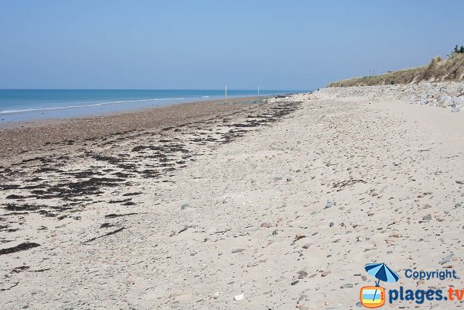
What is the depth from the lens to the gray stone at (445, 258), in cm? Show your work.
Edge pixels: (439, 262), (454, 255)
True size across the view ≈ 14.1 cm
Size in the image = √((454 − 439)² + (262 − 255)²) = 17 px
Focal length ≈ 410 px
Depth = focal length × true size ÷ size in the image = 410 × 14.1 ÷ 17 = 340.1 cm
